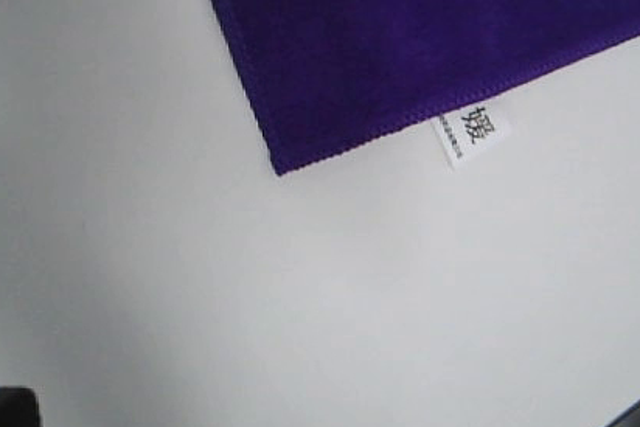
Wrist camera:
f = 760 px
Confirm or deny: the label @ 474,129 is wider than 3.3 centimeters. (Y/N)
N.
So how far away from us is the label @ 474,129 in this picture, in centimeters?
The camera is 26.1 centimeters from the label @ 474,129.
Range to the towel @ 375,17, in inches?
9.4 inches, roughly.
